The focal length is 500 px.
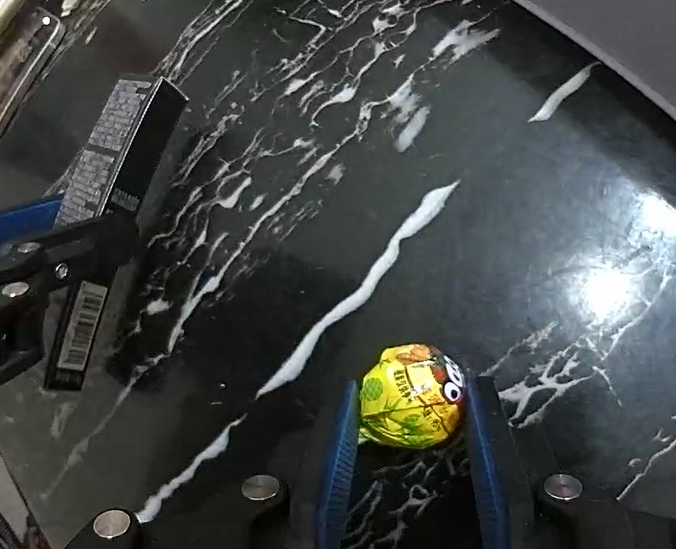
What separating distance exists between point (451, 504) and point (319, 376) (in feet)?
0.181

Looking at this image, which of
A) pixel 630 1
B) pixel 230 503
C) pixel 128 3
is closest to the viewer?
pixel 230 503

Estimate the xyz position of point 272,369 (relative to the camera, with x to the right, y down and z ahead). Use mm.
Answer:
(-21, 30, 159)

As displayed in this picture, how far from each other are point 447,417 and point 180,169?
0.141m

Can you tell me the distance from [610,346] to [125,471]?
0.579 ft

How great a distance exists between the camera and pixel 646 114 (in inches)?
5.12

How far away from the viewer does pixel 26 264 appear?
0.384 feet

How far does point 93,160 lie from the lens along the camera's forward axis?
0.163 metres

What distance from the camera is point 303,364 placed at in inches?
6.10

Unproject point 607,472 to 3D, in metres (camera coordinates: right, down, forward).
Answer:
(0.072, 0.056, 0.116)

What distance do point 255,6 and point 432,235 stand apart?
0.443ft

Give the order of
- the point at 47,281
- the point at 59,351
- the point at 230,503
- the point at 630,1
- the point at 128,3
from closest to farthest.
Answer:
the point at 230,503 → the point at 630,1 → the point at 47,281 → the point at 59,351 → the point at 128,3

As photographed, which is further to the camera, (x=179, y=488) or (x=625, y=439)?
(x=179, y=488)

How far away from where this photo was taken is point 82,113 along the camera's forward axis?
22.7 cm

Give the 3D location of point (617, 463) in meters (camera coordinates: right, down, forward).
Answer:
(0.075, 0.053, 0.115)

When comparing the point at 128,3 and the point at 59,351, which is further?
the point at 128,3

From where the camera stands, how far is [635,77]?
0.421 ft

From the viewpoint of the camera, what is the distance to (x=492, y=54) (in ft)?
0.502

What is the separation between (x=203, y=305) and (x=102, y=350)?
0.056m

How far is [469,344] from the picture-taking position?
0.452 ft

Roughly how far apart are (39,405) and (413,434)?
18.3cm

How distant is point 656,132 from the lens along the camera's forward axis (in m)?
0.128
